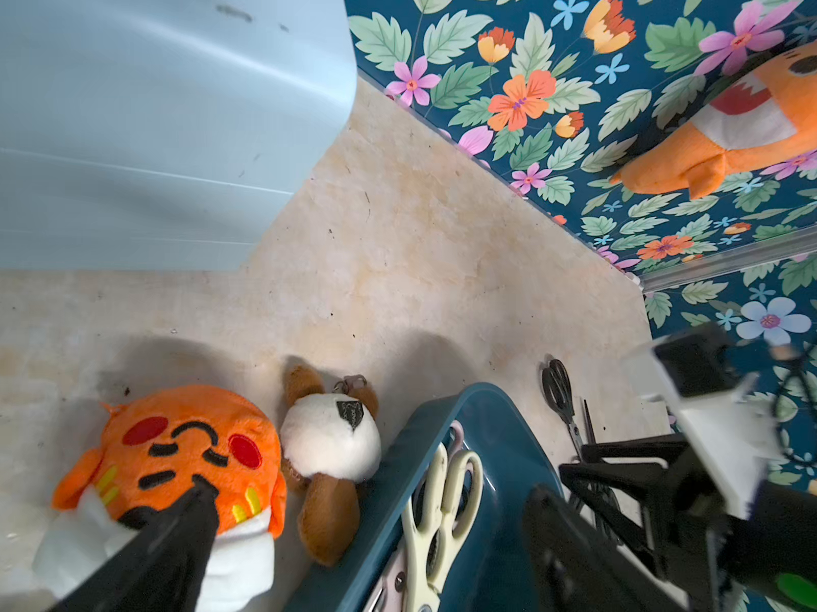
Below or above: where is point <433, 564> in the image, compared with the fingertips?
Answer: Below
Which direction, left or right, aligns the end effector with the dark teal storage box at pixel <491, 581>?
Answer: Right
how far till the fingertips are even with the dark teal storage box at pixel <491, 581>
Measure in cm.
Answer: 9.5 cm
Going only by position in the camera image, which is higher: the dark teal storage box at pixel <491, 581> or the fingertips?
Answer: The fingertips
